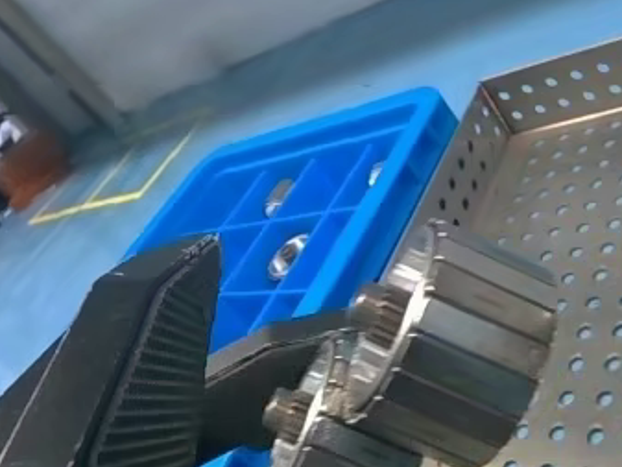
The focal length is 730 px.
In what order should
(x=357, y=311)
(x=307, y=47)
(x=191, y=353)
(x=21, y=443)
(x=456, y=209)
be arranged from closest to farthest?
(x=21, y=443), (x=191, y=353), (x=357, y=311), (x=456, y=209), (x=307, y=47)

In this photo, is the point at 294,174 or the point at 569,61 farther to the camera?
the point at 294,174

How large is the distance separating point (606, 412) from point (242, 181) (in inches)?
13.83

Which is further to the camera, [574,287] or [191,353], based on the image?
[574,287]

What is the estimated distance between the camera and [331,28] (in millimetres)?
831

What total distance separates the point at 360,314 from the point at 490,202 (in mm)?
288

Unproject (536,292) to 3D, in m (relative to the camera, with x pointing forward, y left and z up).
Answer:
(0.114, -0.035, -0.009)

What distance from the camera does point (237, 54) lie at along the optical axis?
947 millimetres

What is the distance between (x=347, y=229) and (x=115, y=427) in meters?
0.302

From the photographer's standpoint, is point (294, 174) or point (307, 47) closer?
point (294, 174)

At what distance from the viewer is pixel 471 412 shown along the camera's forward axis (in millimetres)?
116

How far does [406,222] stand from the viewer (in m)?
0.378

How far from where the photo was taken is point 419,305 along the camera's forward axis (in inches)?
4.50

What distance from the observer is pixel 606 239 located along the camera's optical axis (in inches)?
12.74

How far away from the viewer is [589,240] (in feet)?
1.081

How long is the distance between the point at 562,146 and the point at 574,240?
78 mm

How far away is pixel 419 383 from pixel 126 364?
57 mm

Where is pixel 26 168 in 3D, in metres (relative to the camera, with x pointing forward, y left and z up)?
(1.126, 0.431, 0.099)

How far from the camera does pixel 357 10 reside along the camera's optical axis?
0.797m

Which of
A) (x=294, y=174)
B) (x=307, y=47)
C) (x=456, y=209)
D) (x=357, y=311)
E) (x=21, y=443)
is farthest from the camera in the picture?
(x=307, y=47)

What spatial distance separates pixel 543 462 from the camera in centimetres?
26.8

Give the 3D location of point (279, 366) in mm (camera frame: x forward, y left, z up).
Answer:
(165, 7, -29)

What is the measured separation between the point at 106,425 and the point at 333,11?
2.624 feet
